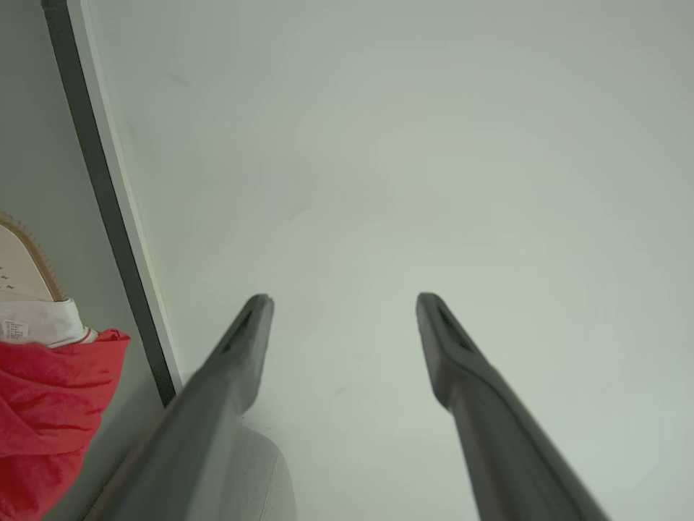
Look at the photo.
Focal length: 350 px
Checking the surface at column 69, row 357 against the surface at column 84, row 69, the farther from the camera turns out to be the surface at column 84, row 69.
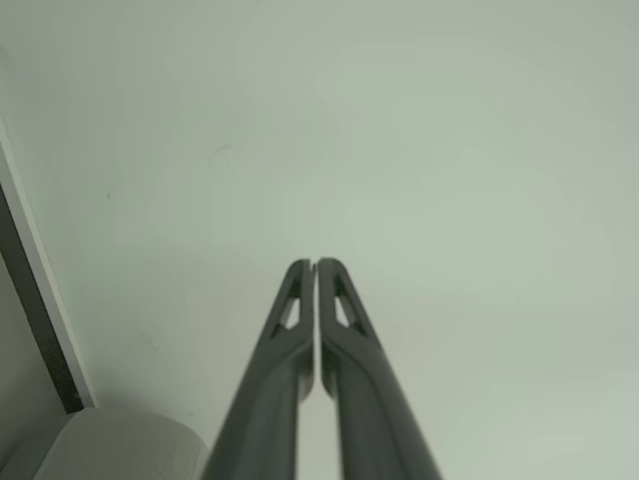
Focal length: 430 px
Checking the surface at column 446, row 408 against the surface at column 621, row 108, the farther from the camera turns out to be the surface at column 446, row 408.
